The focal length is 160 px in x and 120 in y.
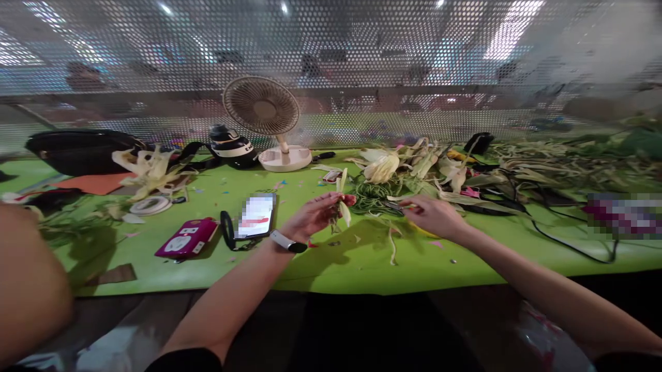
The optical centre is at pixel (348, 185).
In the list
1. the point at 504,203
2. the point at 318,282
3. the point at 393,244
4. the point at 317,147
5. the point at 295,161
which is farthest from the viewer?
the point at 317,147

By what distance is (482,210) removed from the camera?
1.391 feet

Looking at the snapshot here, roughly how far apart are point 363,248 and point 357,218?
0.095m

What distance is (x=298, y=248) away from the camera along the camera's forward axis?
293 millimetres

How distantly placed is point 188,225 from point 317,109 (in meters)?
1.318

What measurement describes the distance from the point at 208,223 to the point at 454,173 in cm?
69.0

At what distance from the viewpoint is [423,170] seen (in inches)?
19.95

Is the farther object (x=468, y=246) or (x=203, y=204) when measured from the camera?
(x=203, y=204)

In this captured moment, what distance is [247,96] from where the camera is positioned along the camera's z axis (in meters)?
0.418

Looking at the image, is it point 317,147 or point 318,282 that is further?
point 317,147

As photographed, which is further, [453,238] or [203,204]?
[203,204]

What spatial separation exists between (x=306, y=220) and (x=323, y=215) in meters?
0.040

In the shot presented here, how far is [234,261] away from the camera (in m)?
0.326

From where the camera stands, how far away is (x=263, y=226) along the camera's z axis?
0.391 meters

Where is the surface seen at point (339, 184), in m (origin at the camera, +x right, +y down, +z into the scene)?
(-0.017, -0.003, 0.291)

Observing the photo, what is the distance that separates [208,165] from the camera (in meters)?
0.599

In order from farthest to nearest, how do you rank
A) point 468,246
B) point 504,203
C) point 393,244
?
1. point 504,203
2. point 393,244
3. point 468,246

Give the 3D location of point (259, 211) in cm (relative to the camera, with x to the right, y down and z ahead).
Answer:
(-23.9, 9.0, 42.7)

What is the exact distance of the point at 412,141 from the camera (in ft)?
2.450

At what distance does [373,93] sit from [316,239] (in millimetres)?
588

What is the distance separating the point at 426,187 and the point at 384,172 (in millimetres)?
133

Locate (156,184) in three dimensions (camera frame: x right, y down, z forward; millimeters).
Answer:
(-593, -6, 497)

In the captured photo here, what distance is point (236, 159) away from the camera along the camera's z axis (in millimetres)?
603
